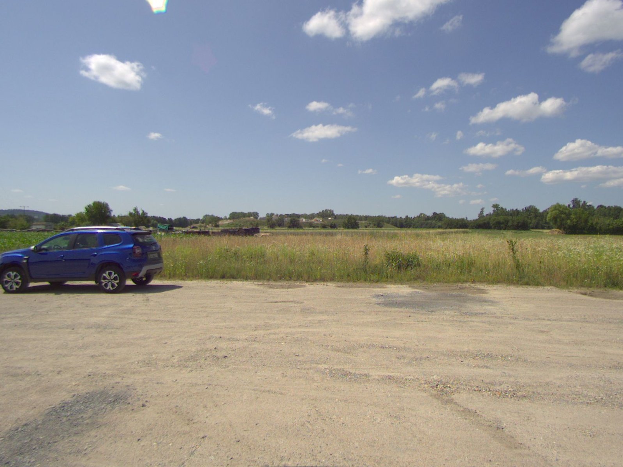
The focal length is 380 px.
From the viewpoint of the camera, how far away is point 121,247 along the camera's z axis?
9.89m

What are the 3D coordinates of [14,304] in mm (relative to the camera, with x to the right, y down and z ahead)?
(-5986, 1384, 7681)

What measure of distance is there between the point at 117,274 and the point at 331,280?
19.8 feet

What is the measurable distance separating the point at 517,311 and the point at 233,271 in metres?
8.87

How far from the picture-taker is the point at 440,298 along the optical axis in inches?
356

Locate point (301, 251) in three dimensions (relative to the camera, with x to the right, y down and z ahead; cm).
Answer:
(-39, 71, 1582)

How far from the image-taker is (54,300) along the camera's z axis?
26.3ft

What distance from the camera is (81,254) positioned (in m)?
9.90

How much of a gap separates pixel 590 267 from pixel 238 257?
38.1 ft

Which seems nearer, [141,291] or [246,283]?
[141,291]

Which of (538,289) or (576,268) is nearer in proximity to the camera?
(538,289)

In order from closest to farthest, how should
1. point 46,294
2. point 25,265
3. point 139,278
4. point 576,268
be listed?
point 46,294, point 25,265, point 139,278, point 576,268

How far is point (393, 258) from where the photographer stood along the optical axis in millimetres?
13460

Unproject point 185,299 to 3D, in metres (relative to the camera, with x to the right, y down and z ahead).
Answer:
(-2.73, 1.37, 8.30)

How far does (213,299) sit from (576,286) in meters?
10.0

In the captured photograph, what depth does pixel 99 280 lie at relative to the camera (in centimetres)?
989

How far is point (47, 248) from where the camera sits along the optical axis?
998 centimetres

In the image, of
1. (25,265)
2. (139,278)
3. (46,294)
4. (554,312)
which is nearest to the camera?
(554,312)

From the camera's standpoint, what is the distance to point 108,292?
9.18 meters

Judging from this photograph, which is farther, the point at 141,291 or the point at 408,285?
the point at 408,285

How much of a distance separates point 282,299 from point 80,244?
18.4 feet

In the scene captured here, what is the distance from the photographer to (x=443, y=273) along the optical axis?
12514 mm

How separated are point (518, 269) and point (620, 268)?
2984 millimetres
